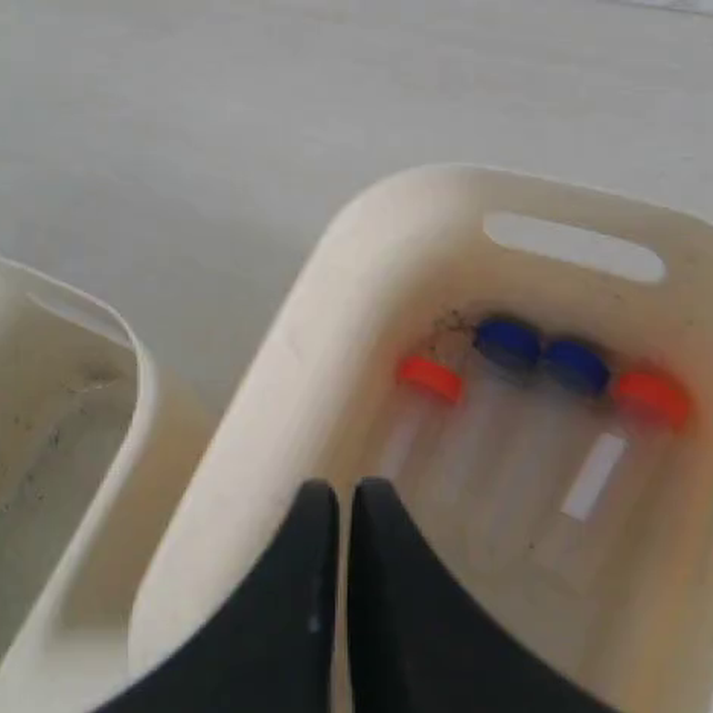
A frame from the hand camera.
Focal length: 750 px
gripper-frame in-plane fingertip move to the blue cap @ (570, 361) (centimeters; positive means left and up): -11.6, -7.6
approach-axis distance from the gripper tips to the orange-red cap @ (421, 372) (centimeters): 27.1
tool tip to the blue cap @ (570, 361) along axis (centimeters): 25.3
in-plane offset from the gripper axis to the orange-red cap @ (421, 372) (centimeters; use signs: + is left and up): -4.2, -8.9
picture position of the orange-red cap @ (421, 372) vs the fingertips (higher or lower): higher
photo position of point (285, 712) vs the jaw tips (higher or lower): lower
